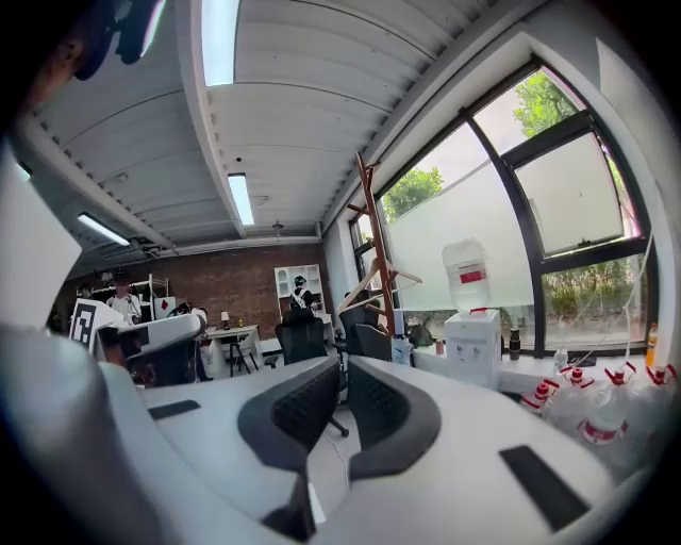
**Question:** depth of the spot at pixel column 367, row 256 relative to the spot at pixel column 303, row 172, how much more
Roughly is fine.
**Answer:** Depth difference is 93 cm.

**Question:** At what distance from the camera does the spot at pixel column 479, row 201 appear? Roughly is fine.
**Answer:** 113 cm.

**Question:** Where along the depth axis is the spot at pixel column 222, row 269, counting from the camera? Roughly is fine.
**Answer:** 323 cm or so.

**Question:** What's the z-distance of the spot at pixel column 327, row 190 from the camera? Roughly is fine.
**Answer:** It's about 261 cm away.

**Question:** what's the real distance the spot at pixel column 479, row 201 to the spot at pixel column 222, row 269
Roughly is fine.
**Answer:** 458 cm

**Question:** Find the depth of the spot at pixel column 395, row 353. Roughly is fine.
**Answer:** Approximately 54 cm.

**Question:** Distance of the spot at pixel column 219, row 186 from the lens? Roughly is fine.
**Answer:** It's 163 cm away.

